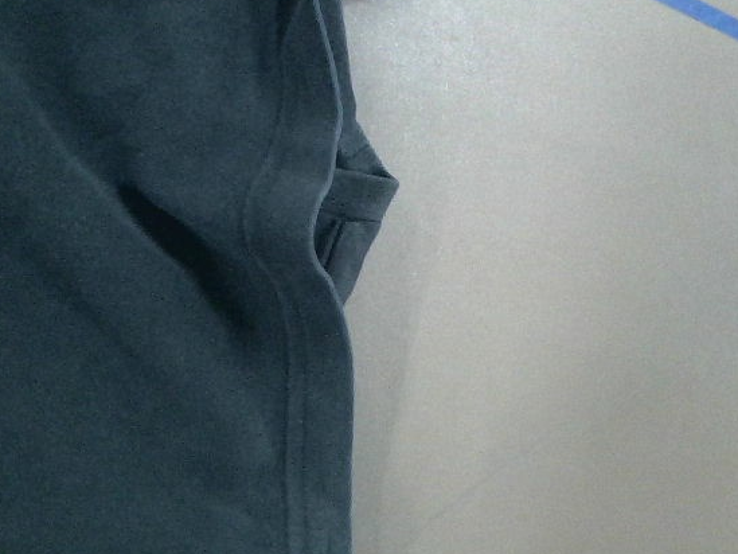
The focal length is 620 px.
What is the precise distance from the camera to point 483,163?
0.804ft

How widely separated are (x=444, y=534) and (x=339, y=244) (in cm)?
11.1

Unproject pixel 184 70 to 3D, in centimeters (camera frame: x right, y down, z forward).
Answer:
(-6.1, -6.8, 20.4)

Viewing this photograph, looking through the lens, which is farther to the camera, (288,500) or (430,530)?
(430,530)

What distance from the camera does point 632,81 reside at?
10.70 inches

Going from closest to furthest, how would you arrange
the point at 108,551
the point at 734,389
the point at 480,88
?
the point at 108,551, the point at 480,88, the point at 734,389

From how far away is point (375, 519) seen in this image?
0.217 metres

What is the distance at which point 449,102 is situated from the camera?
0.797 feet

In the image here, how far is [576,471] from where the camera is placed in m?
0.244

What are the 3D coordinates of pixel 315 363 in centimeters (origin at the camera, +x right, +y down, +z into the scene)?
(-1.7, 2.8, 20.1)

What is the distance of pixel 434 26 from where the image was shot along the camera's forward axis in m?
0.244

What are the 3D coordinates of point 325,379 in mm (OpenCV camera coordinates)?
(-14, 33, 200)

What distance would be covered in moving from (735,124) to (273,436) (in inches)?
9.84

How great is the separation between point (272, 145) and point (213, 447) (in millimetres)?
99

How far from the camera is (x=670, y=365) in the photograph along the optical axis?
0.263 m

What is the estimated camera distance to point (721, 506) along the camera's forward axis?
26.4 centimetres

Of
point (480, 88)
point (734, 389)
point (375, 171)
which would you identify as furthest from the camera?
point (734, 389)

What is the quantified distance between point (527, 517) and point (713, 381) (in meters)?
0.105

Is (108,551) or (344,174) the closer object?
(108,551)

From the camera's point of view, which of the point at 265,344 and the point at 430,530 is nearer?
the point at 265,344

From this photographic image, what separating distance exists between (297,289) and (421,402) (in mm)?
65

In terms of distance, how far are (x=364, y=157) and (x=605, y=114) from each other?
11.4 centimetres

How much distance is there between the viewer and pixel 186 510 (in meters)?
0.188
